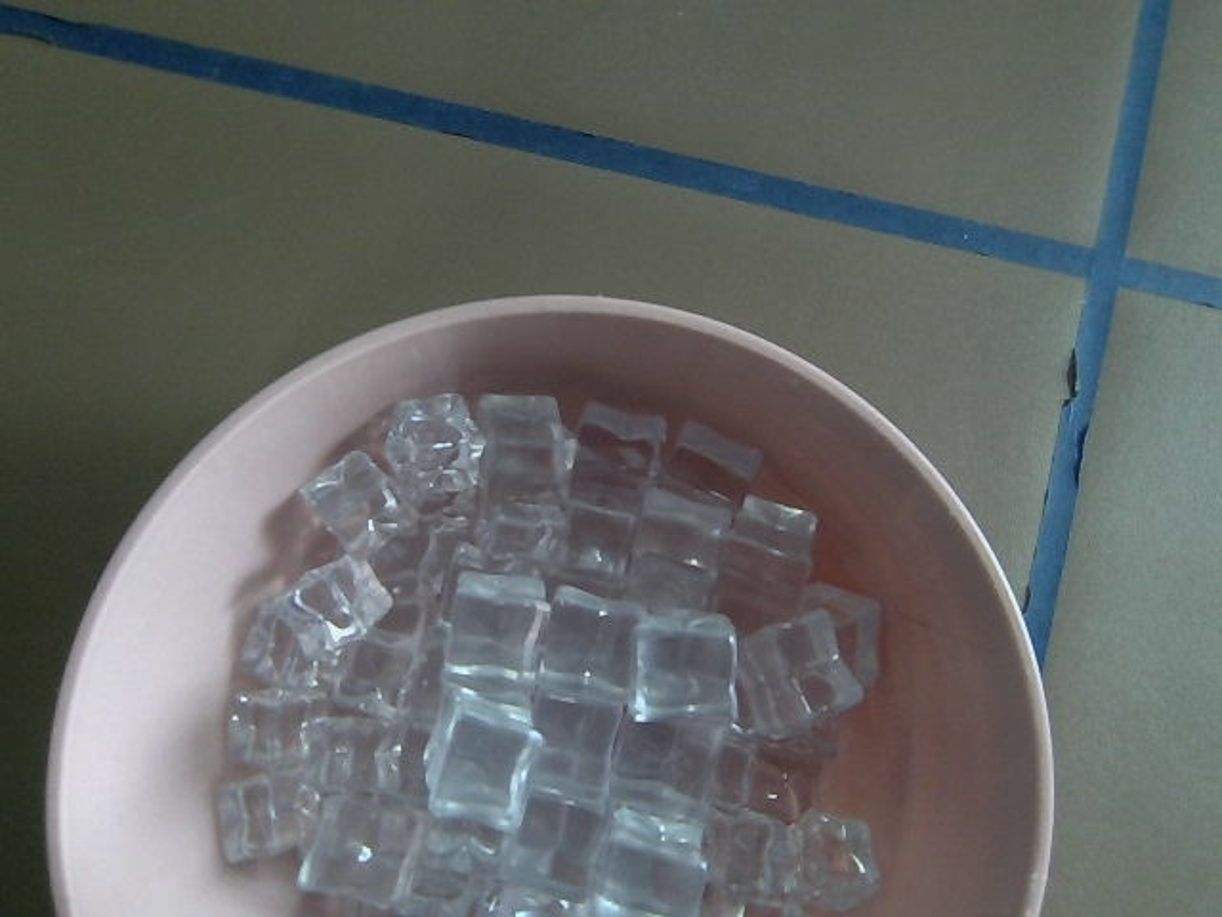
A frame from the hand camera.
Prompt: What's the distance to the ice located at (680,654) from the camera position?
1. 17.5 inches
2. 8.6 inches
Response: 2

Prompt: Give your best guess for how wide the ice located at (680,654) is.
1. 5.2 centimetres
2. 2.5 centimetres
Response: 2

